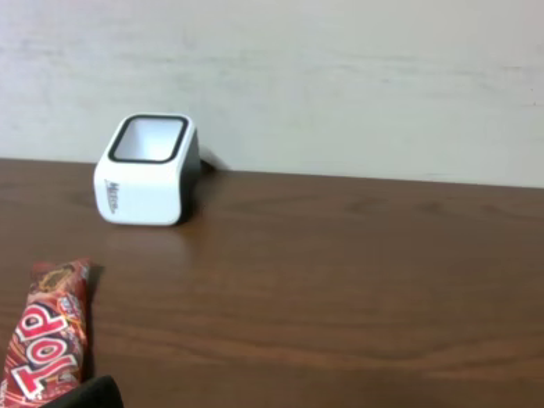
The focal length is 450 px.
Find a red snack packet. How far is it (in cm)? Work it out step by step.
Position in the image: (49, 342)
Edge pixels: (11, 339), (83, 355)
Apparent span = √((83 − 11)² + (355 − 339)²) = 74 px
Real span ≈ 4.9 cm
Depth = focal length × real span ÷ apparent span = 450 × 4.9 ÷ 74 = 29.8 cm
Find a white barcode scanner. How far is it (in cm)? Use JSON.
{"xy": [151, 154], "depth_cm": 47.8}
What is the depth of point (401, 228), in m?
0.498
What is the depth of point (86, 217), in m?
0.489
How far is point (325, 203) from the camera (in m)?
0.541
